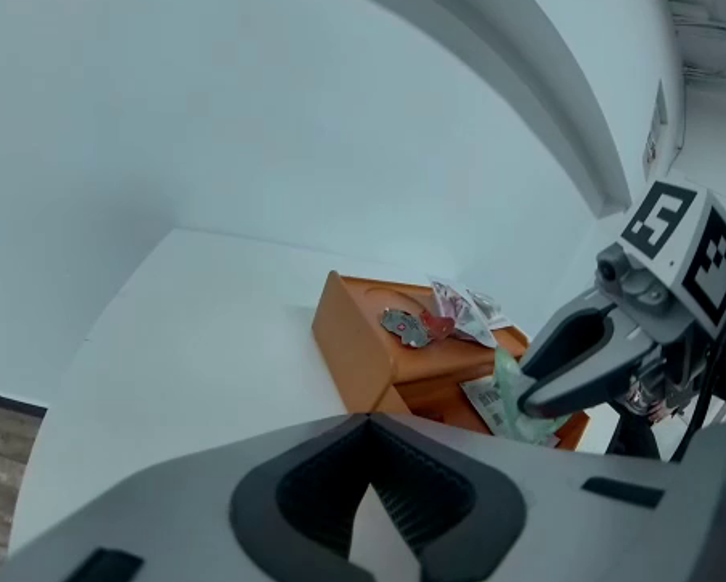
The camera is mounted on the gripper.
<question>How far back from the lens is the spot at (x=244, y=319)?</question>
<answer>I'd say 267 mm.</answer>
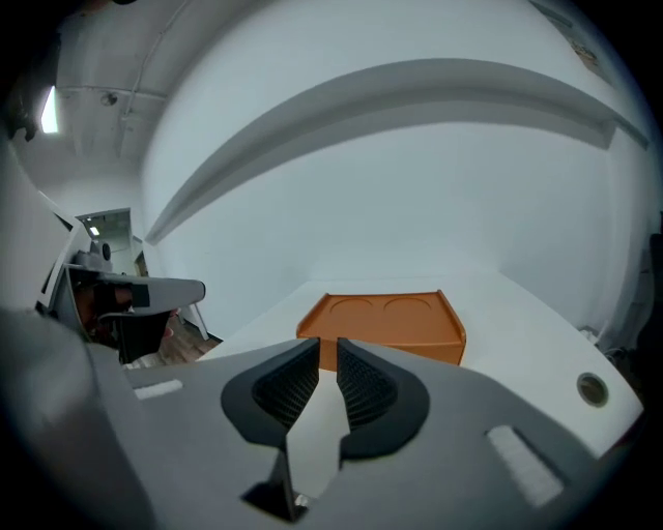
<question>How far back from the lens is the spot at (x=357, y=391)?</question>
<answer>I'd say 78 mm.</answer>
